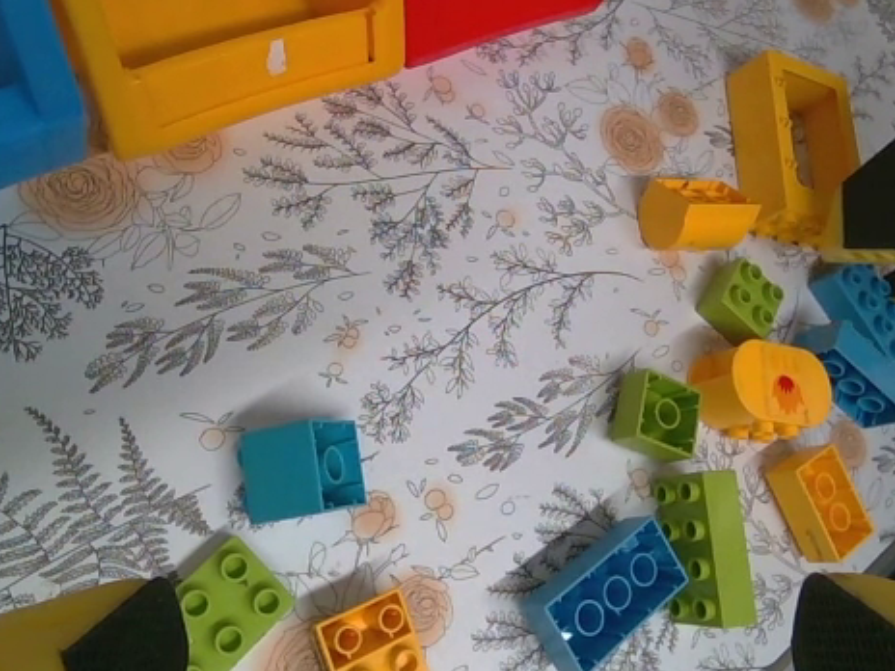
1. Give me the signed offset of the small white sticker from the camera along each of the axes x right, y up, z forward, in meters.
[-0.071, 0.100, 0.272]
